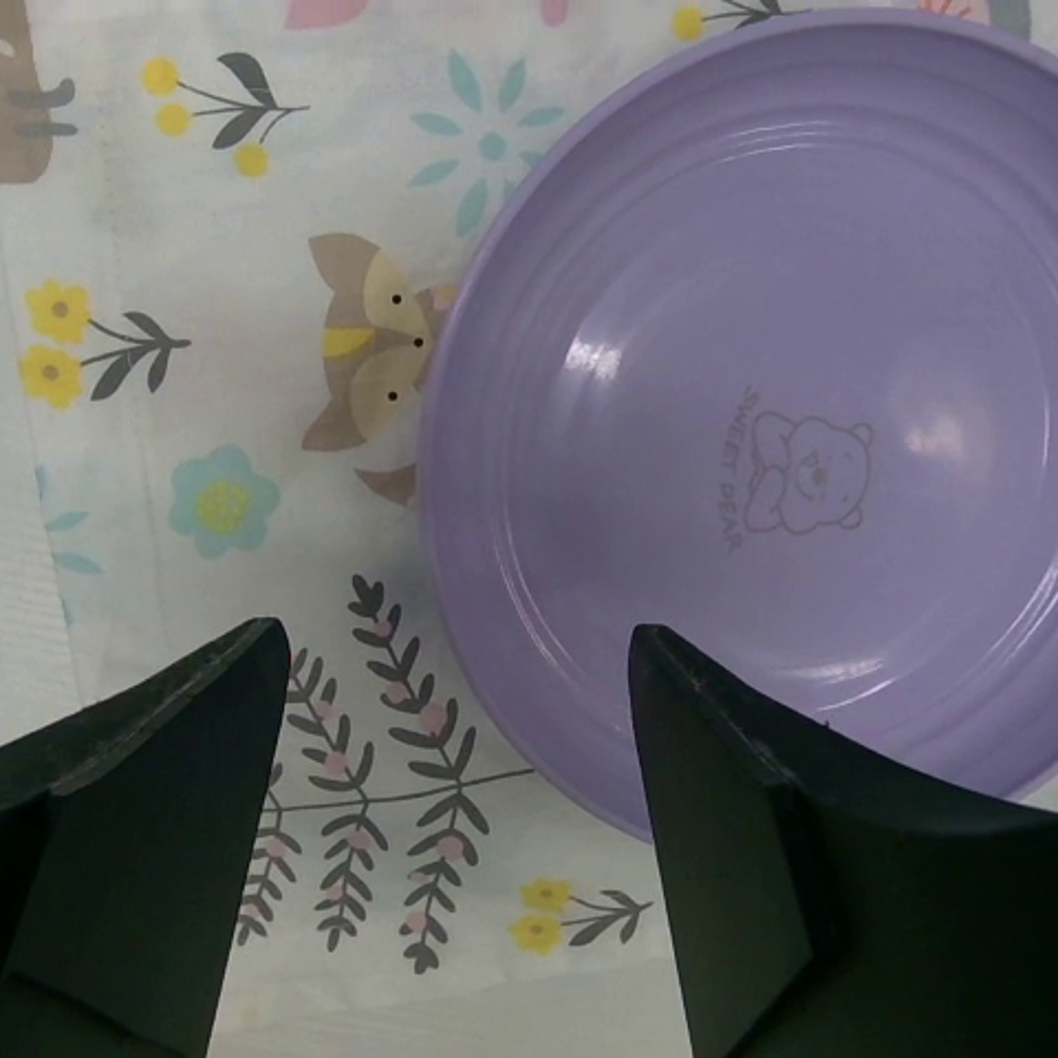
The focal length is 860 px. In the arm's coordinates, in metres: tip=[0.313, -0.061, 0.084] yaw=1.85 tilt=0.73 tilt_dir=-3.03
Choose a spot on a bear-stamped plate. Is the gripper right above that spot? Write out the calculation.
Bear-stamped plate: at (829, 419)
Going straight down, the gripper lands at: (433, 582)
Gap right in the image ≈ 0.102 m
Gap up in the image ≈ 0.035 m
Image right, in the arm's axes = (cos(yaw), sin(yaw)) = (cos(1.85), sin(1.85)) = (-0.276, 0.961)
Image up, in the arm's axes = (-sin(yaw), cos(yaw)) = (-0.961, -0.276)
Move = gap right × image right + gap up × image up = 0.102 × (-0.276, 0.961) + 0.035 × (-0.961, -0.276) = (-0.062, 0.088) m
Target = tip + move = (0.313, -0.061) + (-0.062, 0.088) = (0.251, 0.027) m
Distance to move = √((-0.062)² + 0.088²) = 0.108 m
Lined up (within 0.02 m)? 0.108 ≥ 0.02, so no
